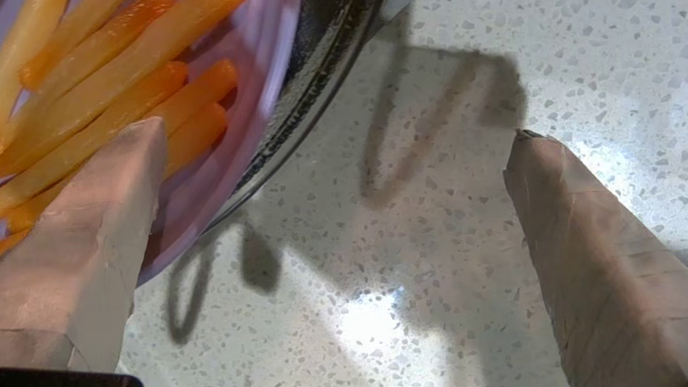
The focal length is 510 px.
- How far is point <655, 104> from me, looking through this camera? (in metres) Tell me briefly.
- The distance from the camera to point <655, 104> is 0.171m.
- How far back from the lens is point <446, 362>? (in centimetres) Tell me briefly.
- From the viewpoint of this photo, point <446, 362> is 20.2cm away.
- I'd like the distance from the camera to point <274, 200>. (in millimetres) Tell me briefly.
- Relative to the camera, point <274, 200> sits at a depth of 200mm.
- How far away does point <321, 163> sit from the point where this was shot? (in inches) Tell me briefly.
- The camera sees point <321, 163> at a depth of 7.6in.
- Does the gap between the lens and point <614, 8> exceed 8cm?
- yes
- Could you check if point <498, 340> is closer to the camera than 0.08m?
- no
